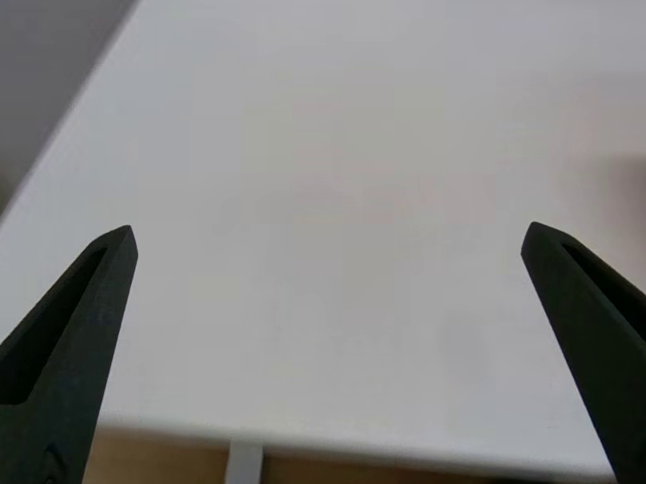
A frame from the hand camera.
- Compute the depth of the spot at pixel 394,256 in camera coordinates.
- 36.2 centimetres.
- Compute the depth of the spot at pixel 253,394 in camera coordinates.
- 28.9 centimetres.
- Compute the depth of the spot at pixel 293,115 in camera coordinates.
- 46.0 centimetres.
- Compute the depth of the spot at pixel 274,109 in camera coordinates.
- 46.5 centimetres.
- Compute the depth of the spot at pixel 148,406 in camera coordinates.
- 28.0 centimetres.
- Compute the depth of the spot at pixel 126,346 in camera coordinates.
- 30.4 centimetres.
